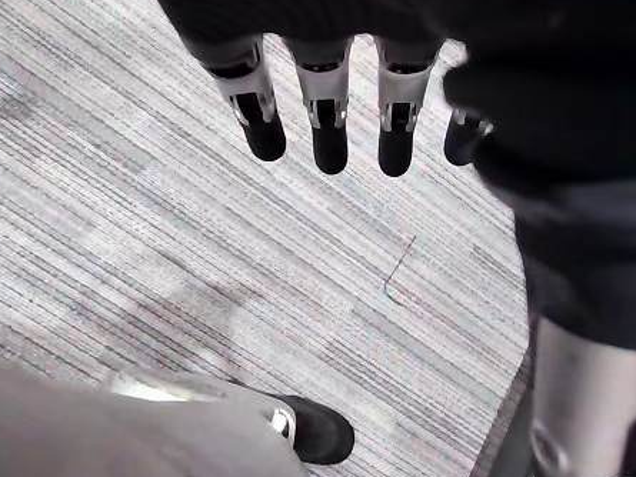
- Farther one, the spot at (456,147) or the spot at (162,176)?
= spot at (162,176)
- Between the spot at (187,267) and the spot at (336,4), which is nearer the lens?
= spot at (336,4)
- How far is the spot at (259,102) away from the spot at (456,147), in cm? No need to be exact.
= 8
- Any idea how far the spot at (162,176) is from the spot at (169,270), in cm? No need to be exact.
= 12
